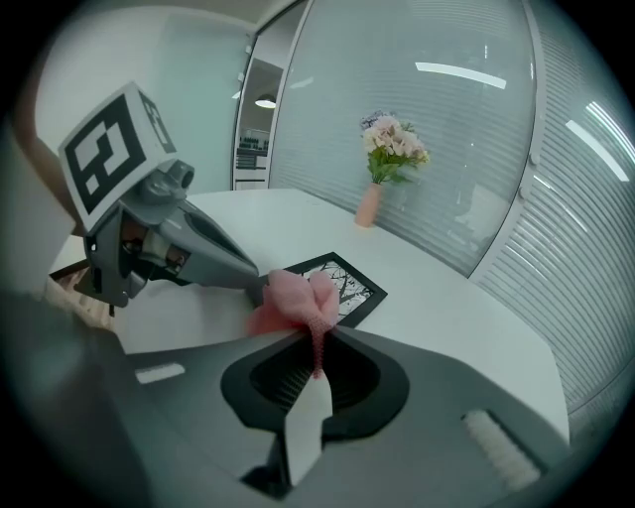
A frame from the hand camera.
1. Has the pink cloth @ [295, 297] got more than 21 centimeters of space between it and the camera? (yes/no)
no
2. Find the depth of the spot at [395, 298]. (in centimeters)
20.6 centimeters
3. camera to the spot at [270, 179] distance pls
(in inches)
34.0 inches
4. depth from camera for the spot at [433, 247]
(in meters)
0.383 meters
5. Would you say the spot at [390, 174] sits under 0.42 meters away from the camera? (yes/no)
yes
